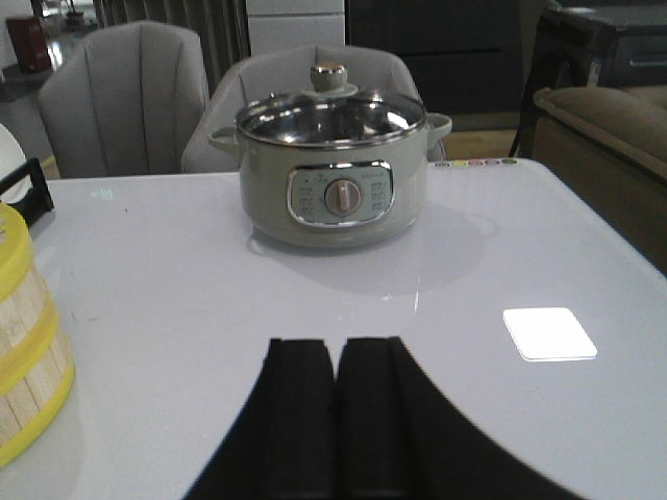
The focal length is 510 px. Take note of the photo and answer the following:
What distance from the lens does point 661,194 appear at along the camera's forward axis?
3.745ft

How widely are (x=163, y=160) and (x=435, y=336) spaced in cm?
122.8

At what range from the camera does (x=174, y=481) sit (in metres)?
0.362

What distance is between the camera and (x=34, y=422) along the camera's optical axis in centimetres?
39.5

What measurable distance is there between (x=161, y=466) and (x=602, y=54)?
1819 mm

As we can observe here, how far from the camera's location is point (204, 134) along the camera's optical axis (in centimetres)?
94.7

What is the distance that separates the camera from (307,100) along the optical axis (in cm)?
63.6

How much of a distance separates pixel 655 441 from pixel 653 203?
95.9 centimetres

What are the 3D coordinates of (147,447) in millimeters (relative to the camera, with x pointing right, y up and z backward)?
(-137, -157, -388)

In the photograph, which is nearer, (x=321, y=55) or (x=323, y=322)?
(x=323, y=322)

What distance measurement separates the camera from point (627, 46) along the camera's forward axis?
1.661 metres

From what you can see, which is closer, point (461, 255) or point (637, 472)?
point (637, 472)

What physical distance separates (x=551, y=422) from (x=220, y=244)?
432 mm

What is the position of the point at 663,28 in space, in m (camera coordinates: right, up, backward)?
(1.057, 0.665, -1.637)

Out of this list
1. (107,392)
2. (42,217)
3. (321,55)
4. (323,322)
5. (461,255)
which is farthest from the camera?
(321,55)

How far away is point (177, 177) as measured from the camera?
87.0cm

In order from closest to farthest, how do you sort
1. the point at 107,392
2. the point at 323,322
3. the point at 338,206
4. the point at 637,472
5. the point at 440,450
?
the point at 440,450 → the point at 637,472 → the point at 107,392 → the point at 323,322 → the point at 338,206

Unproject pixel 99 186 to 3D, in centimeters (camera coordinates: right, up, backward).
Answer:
(-37.7, 8.3, -84.4)

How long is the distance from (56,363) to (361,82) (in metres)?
0.749

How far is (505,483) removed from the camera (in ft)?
0.230

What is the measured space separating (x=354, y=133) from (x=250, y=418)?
20.06 inches

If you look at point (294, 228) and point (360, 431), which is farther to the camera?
point (294, 228)

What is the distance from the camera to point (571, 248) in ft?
2.038
